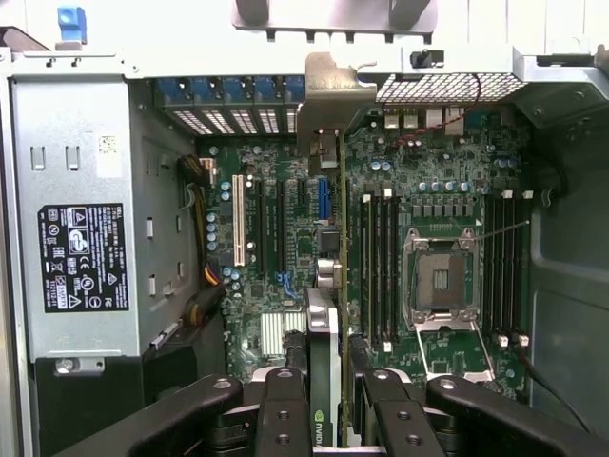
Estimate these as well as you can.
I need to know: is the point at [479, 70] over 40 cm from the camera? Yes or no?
no
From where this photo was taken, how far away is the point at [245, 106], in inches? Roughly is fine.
approx. 10 in
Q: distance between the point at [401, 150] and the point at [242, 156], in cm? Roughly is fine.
approx. 15 cm
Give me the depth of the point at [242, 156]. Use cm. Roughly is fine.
approx. 36 cm
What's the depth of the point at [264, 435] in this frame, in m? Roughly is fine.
approx. 0.08 m
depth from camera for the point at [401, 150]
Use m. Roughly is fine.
approx. 0.36 m
